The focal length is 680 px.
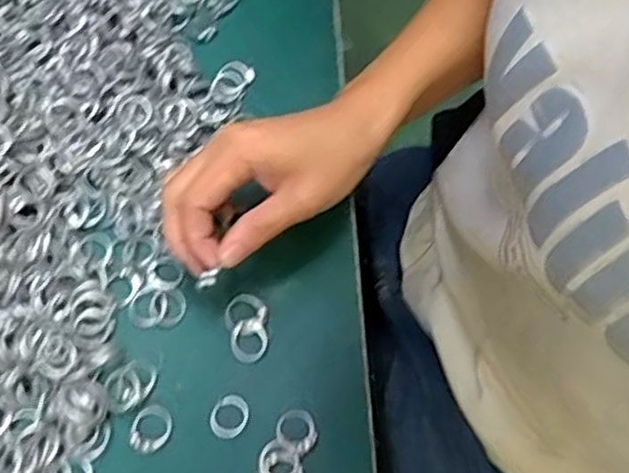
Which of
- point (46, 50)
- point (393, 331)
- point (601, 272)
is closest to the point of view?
point (601, 272)

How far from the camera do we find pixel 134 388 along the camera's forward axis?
14.35 inches

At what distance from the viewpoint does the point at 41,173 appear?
0.415 metres

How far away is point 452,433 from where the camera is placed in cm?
46.7

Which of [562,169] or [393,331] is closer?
[562,169]

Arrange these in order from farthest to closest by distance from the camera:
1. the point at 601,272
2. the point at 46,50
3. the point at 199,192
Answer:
the point at 46,50, the point at 199,192, the point at 601,272

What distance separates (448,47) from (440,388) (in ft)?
0.768

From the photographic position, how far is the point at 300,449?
1.155 ft

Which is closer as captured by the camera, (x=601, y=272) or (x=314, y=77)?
(x=601, y=272)

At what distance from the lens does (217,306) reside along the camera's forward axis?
0.398 m

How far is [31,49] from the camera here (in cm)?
44.4

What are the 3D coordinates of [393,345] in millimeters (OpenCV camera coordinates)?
(58, 80, 499)

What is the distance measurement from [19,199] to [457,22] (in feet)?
0.918

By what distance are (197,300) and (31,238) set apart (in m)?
0.105

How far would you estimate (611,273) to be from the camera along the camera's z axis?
23.7cm

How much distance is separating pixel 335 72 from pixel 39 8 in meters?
0.205

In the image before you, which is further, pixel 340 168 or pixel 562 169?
pixel 340 168

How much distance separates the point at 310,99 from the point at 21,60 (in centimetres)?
19.0

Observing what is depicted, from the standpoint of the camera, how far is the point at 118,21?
0.469m

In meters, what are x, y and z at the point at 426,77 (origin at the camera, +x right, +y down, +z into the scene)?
(0.062, -0.088, 0.378)

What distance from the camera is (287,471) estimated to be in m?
0.349

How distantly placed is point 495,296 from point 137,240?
8.38 inches

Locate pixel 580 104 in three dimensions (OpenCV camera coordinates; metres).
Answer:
(0.100, -0.050, 0.257)
